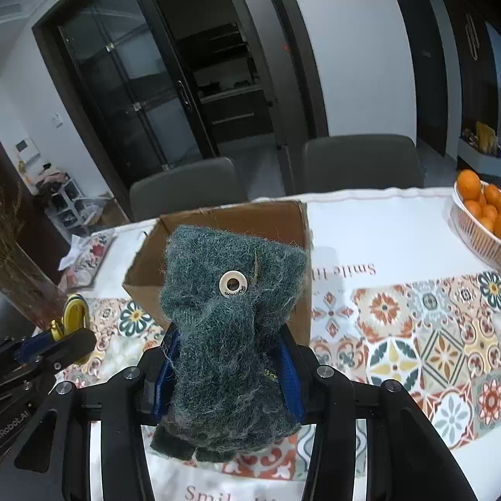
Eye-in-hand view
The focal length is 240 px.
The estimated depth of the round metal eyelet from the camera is four inches.
